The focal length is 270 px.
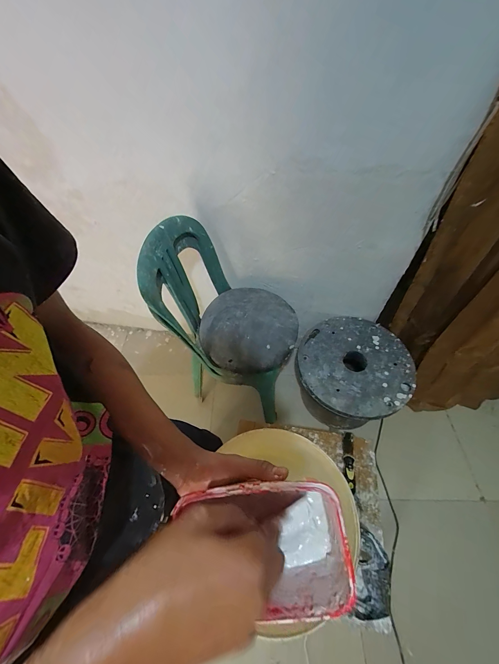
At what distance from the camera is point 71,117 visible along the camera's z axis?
2.931 feet

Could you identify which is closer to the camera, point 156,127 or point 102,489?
point 102,489

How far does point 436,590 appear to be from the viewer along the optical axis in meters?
1.023

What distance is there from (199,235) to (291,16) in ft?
2.140

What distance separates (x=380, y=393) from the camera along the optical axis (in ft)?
3.612

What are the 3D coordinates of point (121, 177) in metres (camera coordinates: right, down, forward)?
(-0.495, -0.599, 1.043)

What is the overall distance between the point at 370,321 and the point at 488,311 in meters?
0.438

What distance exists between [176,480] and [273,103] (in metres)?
0.795

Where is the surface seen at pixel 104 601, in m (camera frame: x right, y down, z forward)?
(-0.087, 0.163, 0.162)

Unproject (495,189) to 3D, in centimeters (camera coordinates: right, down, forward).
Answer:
(71.9, -41.7, 78.5)

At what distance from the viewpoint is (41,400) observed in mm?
222

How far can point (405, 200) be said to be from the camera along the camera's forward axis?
87.4 centimetres

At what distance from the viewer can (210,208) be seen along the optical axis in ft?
3.466

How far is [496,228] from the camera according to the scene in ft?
2.883

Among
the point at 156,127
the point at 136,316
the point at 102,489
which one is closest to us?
the point at 102,489

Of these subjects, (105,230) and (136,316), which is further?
(136,316)

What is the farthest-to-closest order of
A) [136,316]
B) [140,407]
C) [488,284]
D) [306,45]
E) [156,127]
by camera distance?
[136,316]
[488,284]
[156,127]
[306,45]
[140,407]

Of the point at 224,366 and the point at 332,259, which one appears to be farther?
the point at 332,259

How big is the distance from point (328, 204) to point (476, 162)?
41.4 cm

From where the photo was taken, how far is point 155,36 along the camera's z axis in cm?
66.1

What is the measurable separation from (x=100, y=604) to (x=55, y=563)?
0.105 meters

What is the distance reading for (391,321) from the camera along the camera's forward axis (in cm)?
126.9

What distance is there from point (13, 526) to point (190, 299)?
0.877m
